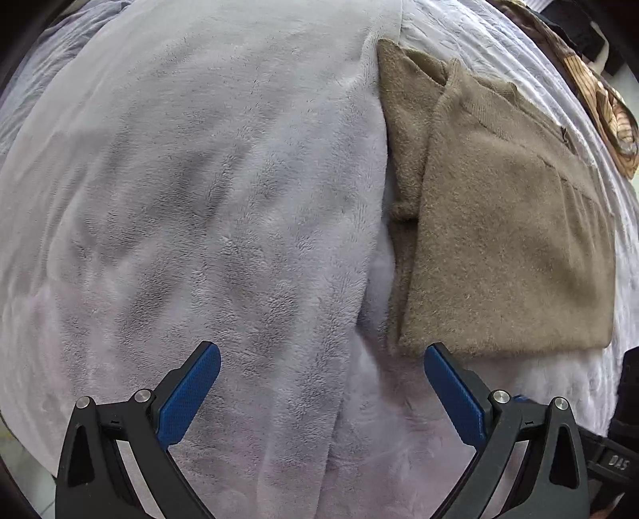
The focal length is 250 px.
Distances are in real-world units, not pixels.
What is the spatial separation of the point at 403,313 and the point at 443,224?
59 millimetres

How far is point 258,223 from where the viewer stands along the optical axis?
0.120 metres

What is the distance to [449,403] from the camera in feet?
0.248

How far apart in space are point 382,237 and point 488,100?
0.205 meters

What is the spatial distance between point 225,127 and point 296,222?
73 millimetres

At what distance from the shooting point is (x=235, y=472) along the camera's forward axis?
0.106 metres

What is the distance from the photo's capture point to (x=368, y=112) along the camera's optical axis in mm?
133

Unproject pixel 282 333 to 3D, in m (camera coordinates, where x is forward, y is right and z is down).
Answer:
(0.113, -0.018, 0.029)

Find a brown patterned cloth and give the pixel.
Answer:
(607, 108)

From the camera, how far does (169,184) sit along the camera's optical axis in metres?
0.111

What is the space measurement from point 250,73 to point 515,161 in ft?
0.745

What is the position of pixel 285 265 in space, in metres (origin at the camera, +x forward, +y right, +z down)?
(0.118, -0.017, -0.003)

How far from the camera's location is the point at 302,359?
0.110 meters

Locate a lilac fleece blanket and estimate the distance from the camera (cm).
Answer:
(208, 208), 11.7 cm

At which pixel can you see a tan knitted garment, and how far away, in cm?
(503, 224), 13.9 cm

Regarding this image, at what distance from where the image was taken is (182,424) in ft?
0.210

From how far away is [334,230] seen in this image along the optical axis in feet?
0.399

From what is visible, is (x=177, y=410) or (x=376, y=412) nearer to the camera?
(x=177, y=410)

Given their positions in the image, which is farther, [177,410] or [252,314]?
[252,314]
